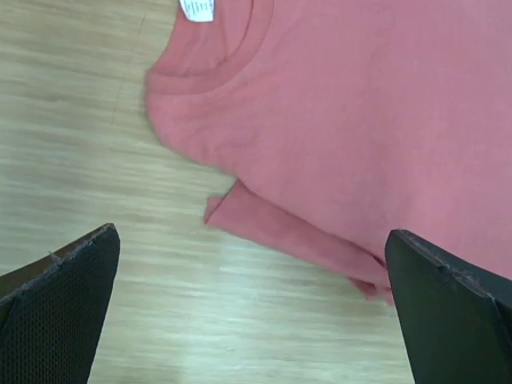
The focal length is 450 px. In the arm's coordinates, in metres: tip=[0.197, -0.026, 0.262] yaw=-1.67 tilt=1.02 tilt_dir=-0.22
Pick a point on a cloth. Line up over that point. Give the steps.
Cloth: pixel (414, 68)
Spot straight below the gripper: (200, 235)
Gap right in the picture ≈ 0.211 m
Gap up in the picture ≈ 0.170 m
Picture right, in the arm's axes = (cos(yaw), sin(yaw)) = (cos(-1.67), sin(-1.67)) = (-0.099, -0.995)
Picture up, in the arm's axes = (-sin(yaw), cos(yaw)) = (0.995, -0.099)
Move = gap right · picture right + gap up · picture up = 0.211 · (-0.099, -0.995) + 0.170 · (0.995, -0.099) = (0.148, -0.227) m
Target = tip + move = (0.197, -0.026) + (0.148, -0.227) = (0.345, -0.253) m
Length of the move = √(0.148² + (-0.227)²) = 0.271 m
Lined up before the move (within 0.02 m)? 0.271 ≥ 0.02, so no
